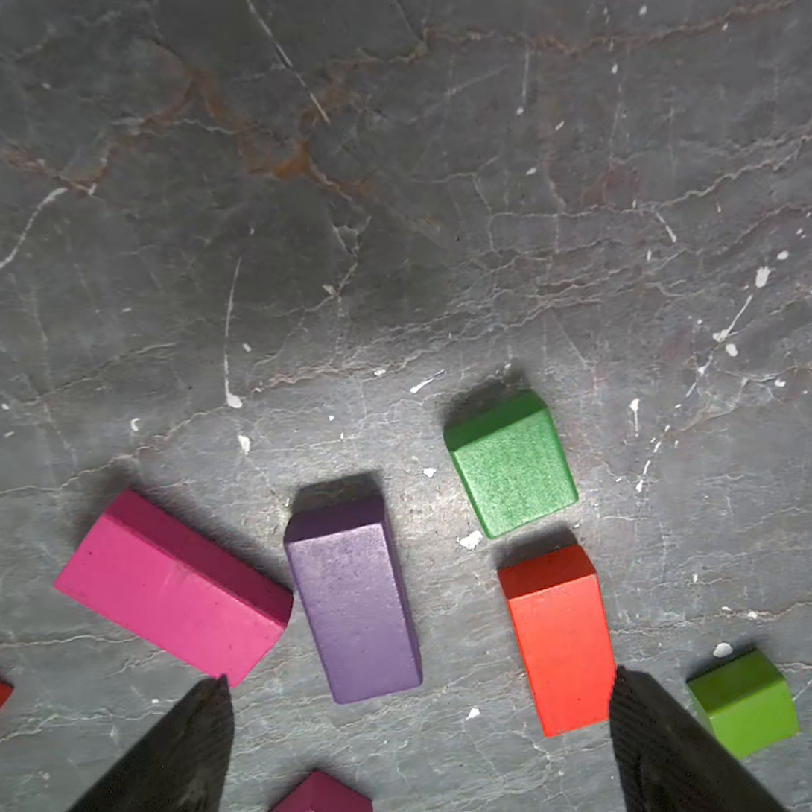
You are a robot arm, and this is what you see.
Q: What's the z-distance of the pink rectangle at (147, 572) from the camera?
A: 13.8 centimeters
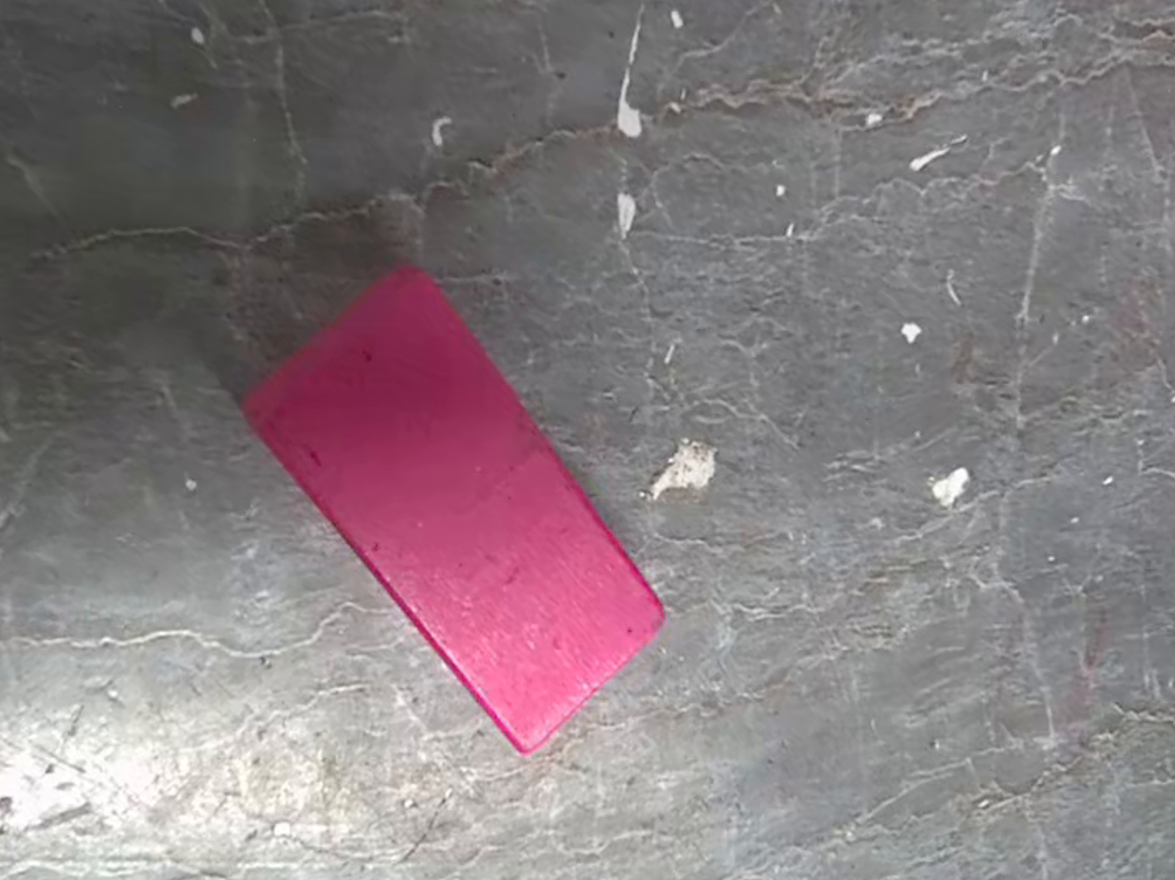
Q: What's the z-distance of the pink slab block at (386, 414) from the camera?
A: 14.1 centimeters
